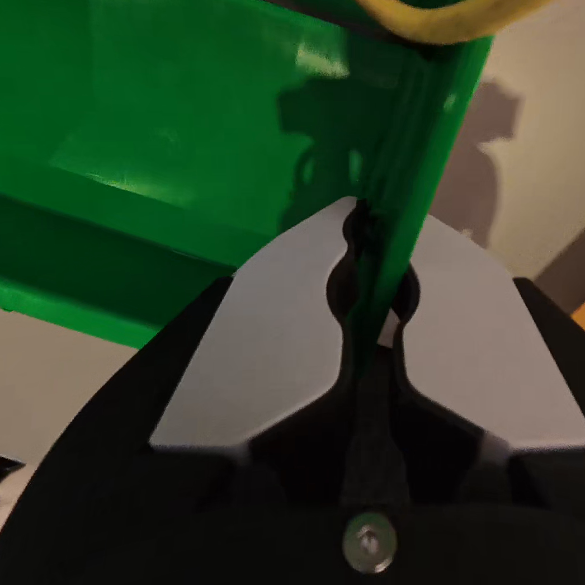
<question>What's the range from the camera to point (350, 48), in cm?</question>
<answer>15.5cm</answer>
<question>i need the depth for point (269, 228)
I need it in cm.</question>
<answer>21.0cm</answer>
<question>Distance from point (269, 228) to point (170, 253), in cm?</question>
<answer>5.2cm</answer>
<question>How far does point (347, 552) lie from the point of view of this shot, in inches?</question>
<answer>2.2in</answer>
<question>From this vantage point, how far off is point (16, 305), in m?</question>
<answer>0.213m</answer>
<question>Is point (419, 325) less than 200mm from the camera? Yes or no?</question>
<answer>yes</answer>
